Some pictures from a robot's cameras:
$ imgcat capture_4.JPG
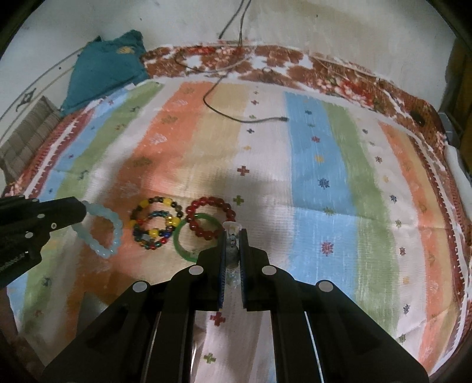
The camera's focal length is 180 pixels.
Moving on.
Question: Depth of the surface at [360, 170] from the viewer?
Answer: 31.4cm

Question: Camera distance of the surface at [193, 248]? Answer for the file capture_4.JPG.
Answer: 23.4cm

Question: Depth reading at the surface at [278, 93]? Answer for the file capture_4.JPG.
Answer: 45.7cm

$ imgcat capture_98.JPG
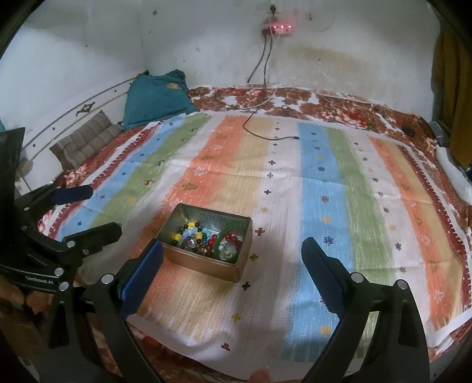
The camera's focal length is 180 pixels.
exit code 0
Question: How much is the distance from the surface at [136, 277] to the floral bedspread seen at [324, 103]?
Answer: 103.4cm

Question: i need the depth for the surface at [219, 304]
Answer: 23.9cm

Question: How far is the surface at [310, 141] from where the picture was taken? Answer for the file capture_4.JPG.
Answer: 34.9cm

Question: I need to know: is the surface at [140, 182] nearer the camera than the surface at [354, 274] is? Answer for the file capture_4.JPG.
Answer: no

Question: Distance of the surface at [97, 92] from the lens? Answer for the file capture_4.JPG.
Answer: 46.5cm

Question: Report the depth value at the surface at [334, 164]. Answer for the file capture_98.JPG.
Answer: 47.8cm

